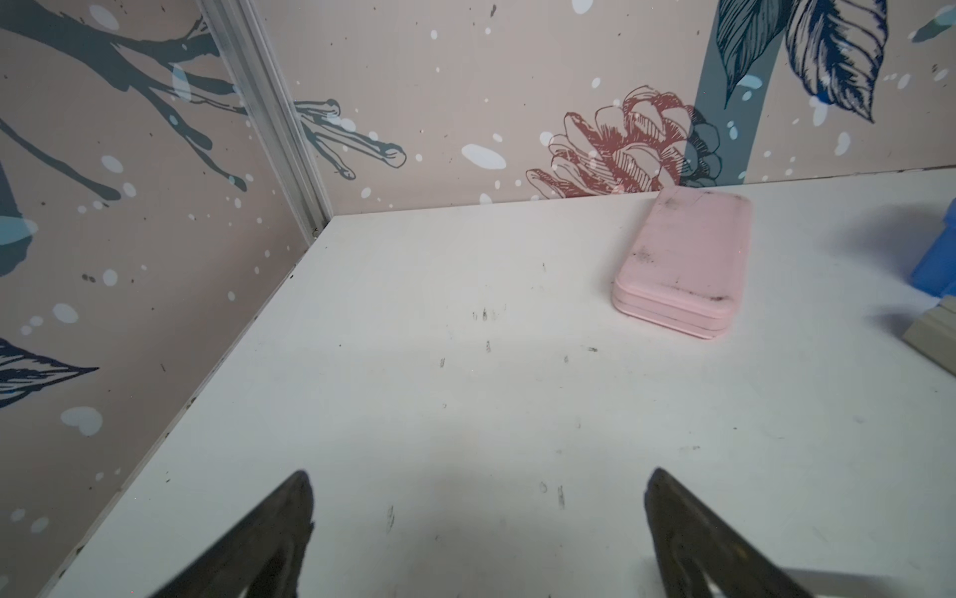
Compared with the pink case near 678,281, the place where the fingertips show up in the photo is lower.
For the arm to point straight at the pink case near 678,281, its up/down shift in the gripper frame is 0.025 meters down.
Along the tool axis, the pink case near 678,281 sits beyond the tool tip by 0.181 meters.
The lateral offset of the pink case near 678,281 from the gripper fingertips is 0.166 meters right.
